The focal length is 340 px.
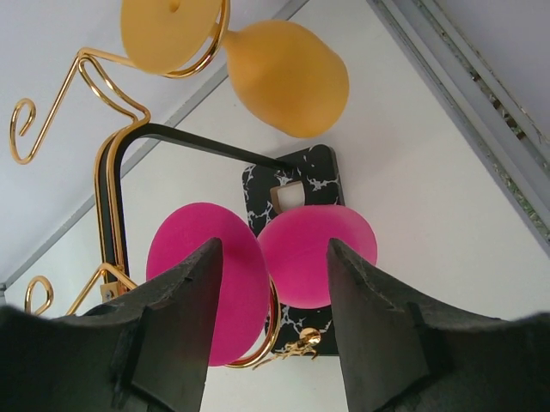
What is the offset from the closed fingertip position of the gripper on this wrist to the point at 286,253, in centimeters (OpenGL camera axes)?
(0.8, -1.5, -7.5)

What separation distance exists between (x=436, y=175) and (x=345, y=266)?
1.036ft

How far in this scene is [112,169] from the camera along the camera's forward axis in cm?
21.9

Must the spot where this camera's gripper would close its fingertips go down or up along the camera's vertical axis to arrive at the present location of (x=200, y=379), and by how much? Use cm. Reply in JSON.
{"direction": "down", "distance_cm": 3.9}

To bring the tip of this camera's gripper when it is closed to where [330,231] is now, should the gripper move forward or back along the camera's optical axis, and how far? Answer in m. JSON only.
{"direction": "forward", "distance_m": 0.083}

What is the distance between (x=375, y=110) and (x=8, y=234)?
2.621 ft

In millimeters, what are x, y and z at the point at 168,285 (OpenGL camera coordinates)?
(-30, -22, -92)

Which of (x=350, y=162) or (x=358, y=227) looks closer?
(x=358, y=227)

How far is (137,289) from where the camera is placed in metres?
0.089

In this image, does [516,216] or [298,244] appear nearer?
[298,244]

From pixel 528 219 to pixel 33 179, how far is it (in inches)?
29.54

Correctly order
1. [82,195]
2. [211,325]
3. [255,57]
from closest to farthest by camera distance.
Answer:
[211,325]
[255,57]
[82,195]

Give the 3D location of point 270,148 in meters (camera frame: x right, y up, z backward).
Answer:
(-0.011, 0.085, -0.492)

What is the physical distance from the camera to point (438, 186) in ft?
1.236

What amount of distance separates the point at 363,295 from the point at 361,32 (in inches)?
16.96

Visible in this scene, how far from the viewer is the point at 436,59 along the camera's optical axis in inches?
15.40

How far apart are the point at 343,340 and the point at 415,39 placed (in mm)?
406

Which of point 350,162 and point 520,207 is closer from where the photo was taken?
point 520,207

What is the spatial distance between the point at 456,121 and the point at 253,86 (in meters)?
0.262

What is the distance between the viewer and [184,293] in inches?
3.45

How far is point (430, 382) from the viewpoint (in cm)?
5.8

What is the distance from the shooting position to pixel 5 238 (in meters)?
0.735

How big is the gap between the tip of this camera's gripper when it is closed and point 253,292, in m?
0.023

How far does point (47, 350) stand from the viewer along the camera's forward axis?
40mm

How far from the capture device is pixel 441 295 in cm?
37.0

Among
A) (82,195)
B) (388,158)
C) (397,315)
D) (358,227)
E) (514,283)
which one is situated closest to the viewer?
(397,315)

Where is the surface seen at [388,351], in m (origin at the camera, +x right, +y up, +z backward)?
(0.023, -0.030, -0.070)
